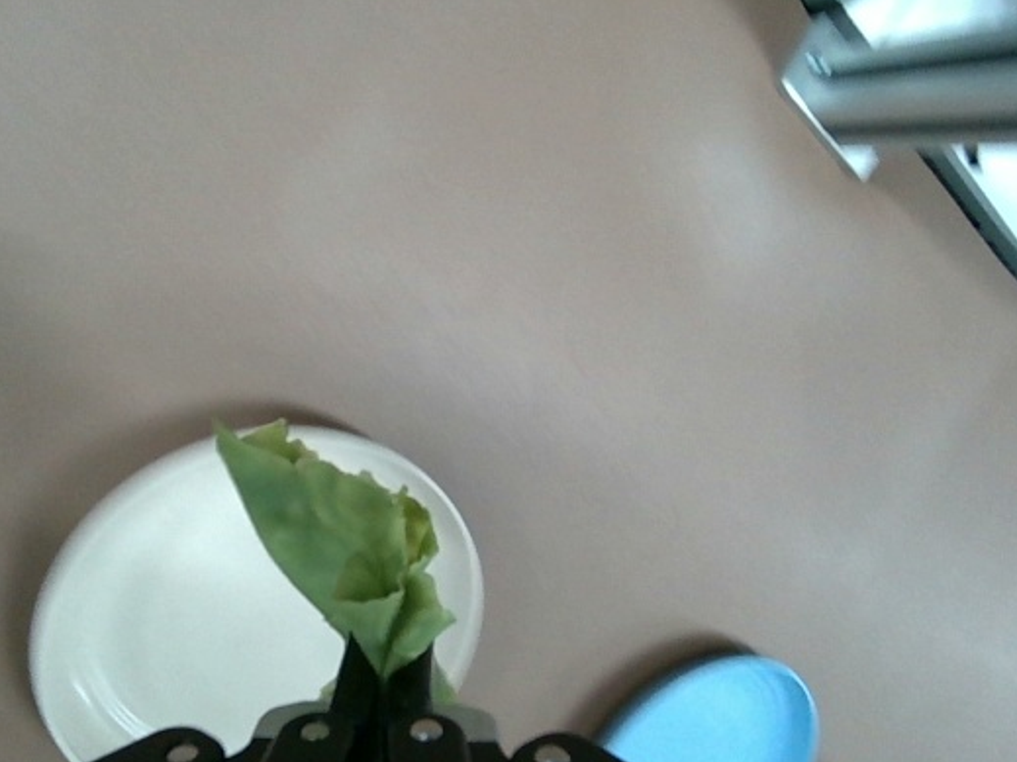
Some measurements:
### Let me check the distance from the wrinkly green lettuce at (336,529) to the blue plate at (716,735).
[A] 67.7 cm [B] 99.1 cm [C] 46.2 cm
[C]

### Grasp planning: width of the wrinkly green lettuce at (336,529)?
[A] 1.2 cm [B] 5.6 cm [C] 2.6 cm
[C]

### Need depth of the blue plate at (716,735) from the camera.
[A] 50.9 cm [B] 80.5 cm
[A]

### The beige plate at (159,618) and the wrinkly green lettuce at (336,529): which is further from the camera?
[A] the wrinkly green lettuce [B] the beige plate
[B]

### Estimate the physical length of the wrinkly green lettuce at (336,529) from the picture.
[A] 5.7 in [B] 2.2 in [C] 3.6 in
[B]

